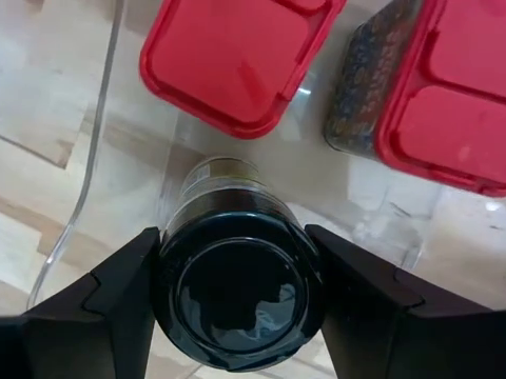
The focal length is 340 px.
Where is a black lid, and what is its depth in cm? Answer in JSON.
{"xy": [236, 291], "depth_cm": 8.3}
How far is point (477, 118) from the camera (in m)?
0.094
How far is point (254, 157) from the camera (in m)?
0.188
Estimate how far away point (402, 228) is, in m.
0.186
